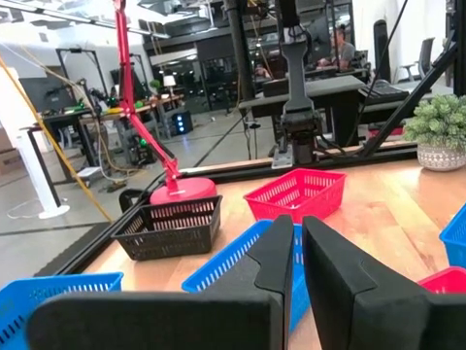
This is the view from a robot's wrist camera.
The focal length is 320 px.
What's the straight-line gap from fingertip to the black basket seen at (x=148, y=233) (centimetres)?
39.8 centimetres

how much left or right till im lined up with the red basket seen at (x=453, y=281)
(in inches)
5.9 inches right

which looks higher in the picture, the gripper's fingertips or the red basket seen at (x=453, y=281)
The gripper's fingertips

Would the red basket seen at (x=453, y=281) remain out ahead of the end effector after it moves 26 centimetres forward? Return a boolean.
False

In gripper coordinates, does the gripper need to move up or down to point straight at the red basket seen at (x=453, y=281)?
Down

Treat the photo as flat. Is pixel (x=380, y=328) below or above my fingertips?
Below

